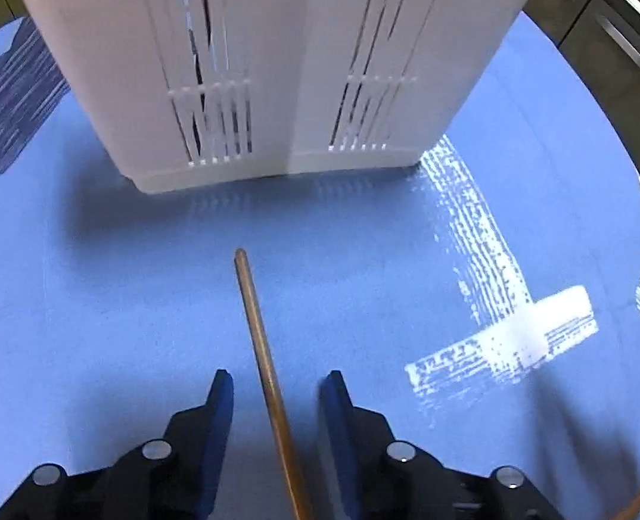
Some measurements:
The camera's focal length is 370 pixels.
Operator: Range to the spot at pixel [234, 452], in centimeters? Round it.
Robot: 12 centimeters
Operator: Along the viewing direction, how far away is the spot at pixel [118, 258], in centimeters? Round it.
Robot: 14 centimeters
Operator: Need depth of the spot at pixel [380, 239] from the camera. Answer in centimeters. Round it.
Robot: 15 centimeters
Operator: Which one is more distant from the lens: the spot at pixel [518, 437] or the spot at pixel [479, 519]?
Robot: the spot at pixel [518, 437]
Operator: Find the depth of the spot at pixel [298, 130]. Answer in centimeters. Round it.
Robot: 13 centimeters
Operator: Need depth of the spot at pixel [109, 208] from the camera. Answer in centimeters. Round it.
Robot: 14 centimeters
